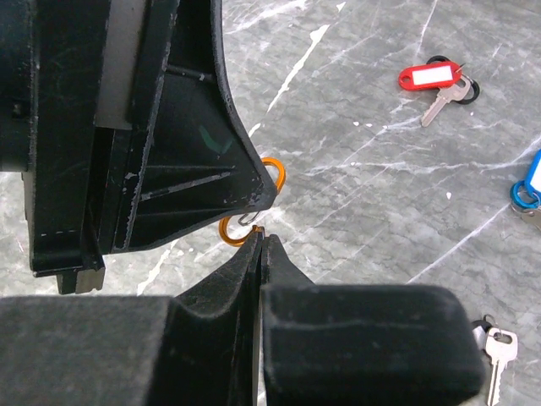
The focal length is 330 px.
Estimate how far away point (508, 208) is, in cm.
25.8
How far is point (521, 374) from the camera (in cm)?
23.2
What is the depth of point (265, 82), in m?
0.288
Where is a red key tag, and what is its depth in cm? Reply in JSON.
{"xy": [438, 75], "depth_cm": 27.2}
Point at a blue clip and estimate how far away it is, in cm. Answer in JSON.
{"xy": [516, 190], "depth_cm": 25.6}
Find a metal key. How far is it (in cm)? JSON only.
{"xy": [457, 92], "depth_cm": 27.2}
